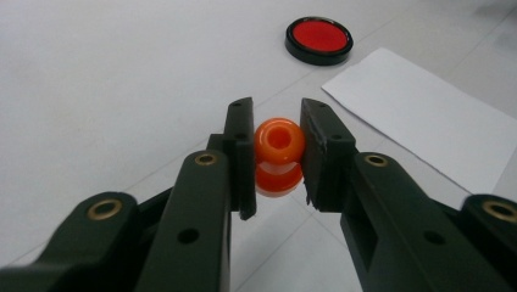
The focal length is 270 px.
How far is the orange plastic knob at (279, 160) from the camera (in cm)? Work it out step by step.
True size: about 3.2 cm
Endpoints: (279, 118), (279, 195)
Apparent size = 195 - 118 = 77 px
Distance from the camera = focal length * true size / apparent size = 270 * 3.2 / 77 = 11.2 cm
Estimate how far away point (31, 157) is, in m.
0.177
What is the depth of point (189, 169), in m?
0.073
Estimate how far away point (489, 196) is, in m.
0.066
